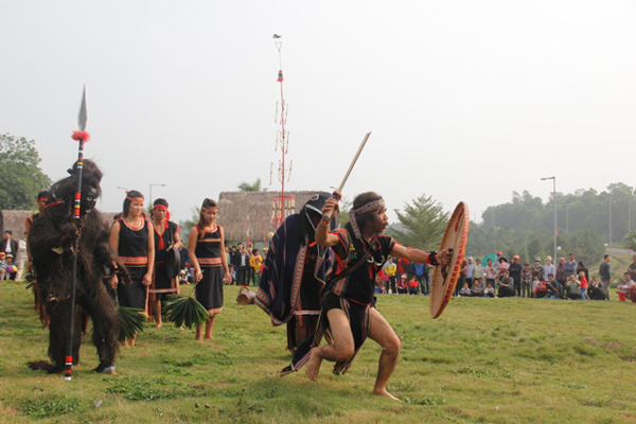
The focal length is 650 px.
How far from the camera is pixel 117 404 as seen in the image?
556 centimetres

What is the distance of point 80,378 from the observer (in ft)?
21.9

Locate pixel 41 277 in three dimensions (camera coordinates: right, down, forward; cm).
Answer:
(-295, 70, 690)

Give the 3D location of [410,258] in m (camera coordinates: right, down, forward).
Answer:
(0.93, 0.46, 6.51)

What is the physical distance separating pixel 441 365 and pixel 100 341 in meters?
4.35

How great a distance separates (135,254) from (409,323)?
217 inches

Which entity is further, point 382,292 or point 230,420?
point 382,292

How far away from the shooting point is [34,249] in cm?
674

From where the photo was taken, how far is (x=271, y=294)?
8047 mm

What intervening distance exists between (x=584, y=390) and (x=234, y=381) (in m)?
3.96

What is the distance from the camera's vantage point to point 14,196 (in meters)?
66.1

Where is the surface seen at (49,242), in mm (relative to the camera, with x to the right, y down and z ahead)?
(-2780, 313, 6691)

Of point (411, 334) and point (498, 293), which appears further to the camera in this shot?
point (498, 293)

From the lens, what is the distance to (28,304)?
13.4 m

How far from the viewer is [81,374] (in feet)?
22.6

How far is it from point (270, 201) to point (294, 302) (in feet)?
121

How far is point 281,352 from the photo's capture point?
360 inches

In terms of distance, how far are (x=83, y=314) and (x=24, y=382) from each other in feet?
3.79

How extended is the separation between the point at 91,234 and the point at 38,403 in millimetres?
2003

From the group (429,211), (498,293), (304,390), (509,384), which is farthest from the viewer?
(429,211)

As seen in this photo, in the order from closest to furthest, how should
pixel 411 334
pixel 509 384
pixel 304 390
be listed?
pixel 304 390, pixel 509 384, pixel 411 334

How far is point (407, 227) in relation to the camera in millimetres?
55938
